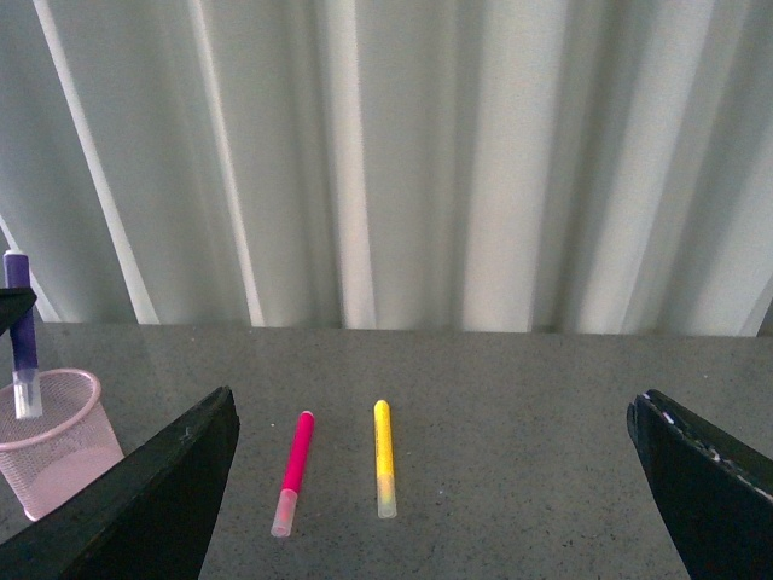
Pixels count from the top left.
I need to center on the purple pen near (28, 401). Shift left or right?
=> Left, no doubt.
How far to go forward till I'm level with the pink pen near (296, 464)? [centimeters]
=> Close to 22.8 cm.
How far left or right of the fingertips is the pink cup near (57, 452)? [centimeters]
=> I'd say 26.2 cm to the left.
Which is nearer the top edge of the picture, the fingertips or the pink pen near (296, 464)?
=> The fingertips are nearer the top of the picture than the pink pen near (296, 464).
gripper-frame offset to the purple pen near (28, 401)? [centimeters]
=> Shift 24.2 cm to the left, 14.5 cm down and 15.7 cm forward.
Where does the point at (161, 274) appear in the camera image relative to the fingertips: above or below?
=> The point at (161, 274) appears above the fingertips in the camera image.
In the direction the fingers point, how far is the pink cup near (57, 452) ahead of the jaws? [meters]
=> About 0.180 m.
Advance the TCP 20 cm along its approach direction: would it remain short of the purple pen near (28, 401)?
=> No
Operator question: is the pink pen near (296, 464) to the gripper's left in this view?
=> Yes
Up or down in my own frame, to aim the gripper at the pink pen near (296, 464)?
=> To aim directly at the pink pen near (296, 464), the end effector must shift, in its own frame, down.
